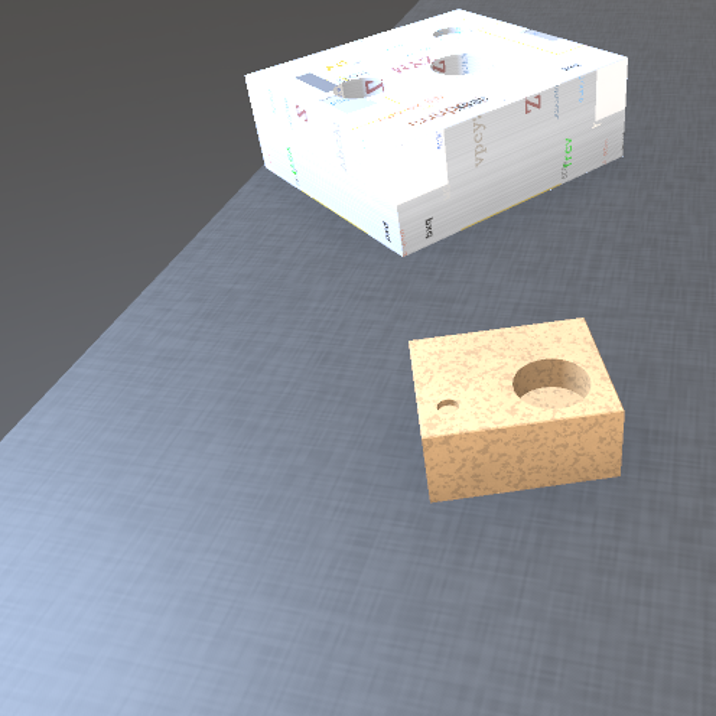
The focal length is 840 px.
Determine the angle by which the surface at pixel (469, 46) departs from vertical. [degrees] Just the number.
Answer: 89
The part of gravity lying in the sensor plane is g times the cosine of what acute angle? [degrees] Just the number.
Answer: 37
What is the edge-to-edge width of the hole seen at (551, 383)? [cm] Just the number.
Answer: 3.1
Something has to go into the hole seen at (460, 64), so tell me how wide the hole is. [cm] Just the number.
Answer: 4.1
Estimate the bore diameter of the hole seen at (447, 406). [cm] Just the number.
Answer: 0.9
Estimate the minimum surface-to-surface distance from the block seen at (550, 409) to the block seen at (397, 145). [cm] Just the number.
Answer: 13.1
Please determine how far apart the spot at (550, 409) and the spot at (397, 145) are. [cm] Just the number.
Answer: 19.9
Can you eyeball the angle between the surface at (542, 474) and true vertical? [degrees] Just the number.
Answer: 0
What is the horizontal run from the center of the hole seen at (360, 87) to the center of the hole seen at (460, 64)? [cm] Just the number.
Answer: 7.1
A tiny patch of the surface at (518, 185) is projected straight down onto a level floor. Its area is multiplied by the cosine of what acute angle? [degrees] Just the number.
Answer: 90
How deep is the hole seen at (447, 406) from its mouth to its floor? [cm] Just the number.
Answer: 0.3
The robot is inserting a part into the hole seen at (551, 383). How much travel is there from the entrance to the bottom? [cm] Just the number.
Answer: 1.6
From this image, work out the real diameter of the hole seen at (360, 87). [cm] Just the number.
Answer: 3.6
